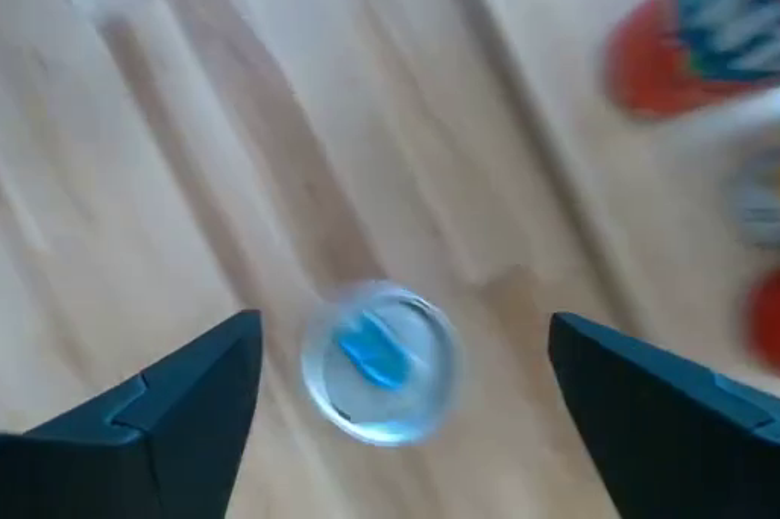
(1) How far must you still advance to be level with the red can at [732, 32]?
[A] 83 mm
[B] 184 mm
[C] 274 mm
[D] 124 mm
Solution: D
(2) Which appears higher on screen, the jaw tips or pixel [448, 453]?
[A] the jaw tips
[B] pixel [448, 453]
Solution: A
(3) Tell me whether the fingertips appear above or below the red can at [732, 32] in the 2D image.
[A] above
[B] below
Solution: B
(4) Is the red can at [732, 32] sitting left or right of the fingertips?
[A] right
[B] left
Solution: A
